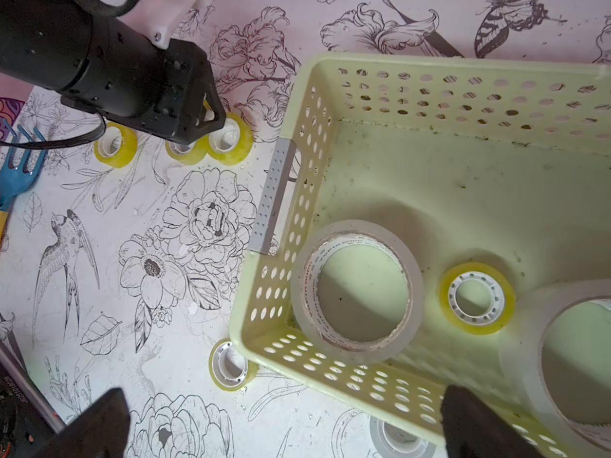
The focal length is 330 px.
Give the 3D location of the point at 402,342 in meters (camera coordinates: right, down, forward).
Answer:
(0.065, 0.072, 0.230)

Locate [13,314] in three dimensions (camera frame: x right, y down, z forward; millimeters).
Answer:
(-367, 99, 392)

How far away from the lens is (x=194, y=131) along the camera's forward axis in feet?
0.782

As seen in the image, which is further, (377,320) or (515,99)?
(377,320)

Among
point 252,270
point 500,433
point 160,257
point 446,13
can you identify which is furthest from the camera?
point 160,257

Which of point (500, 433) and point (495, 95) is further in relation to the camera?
point (495, 95)

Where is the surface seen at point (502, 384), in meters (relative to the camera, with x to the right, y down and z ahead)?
(0.142, 0.105, 0.252)

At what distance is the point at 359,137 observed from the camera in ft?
1.013

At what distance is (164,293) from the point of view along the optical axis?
0.340 m

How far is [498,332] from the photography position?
25.7 centimetres

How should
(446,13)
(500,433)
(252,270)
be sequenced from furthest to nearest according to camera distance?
1. (446,13)
2. (252,270)
3. (500,433)

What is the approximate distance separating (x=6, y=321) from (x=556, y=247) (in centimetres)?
58.8

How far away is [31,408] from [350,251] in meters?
0.396

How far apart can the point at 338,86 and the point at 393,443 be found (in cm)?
26.1

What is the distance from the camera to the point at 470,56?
0.297 meters

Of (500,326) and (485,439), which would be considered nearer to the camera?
(485,439)

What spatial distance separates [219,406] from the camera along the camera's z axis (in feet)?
1.004

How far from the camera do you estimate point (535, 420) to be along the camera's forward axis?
24.4 centimetres

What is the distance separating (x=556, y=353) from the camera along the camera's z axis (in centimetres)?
24.5

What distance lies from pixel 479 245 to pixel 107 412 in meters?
0.265

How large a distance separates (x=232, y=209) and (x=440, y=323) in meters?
0.212

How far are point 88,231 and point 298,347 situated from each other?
0.296 metres

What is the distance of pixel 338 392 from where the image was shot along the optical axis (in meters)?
0.201
